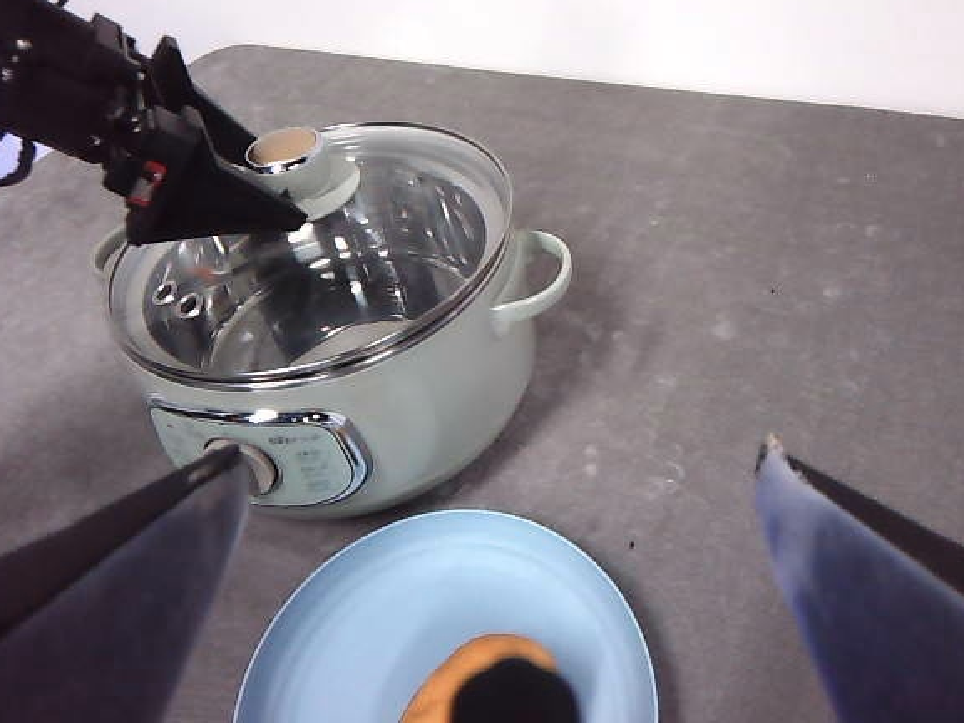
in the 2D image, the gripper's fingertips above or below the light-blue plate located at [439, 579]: above
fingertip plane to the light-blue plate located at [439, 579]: 0.221 m
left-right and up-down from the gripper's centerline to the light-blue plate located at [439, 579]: 0.034 m to the left and 0.213 m down
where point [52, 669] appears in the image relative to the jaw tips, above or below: below
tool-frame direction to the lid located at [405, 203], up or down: down
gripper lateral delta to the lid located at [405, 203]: 0.063 m to the left
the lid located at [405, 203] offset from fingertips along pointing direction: 0.383 m
